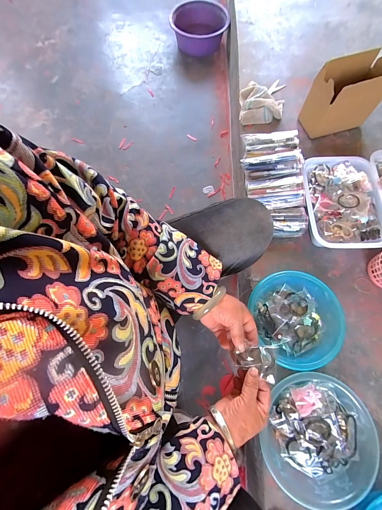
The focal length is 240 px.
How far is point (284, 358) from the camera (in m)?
0.56
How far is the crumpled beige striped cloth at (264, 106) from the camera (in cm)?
83.2
